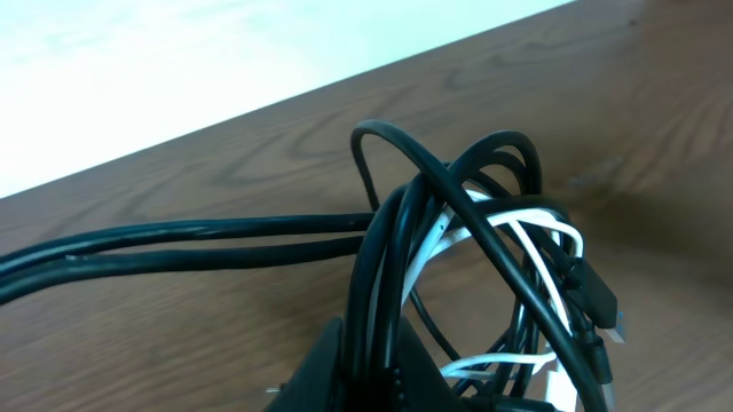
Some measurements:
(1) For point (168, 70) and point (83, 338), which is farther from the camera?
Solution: point (168, 70)
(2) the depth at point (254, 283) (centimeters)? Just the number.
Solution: 36.2
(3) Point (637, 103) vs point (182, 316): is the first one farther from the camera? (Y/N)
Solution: Y
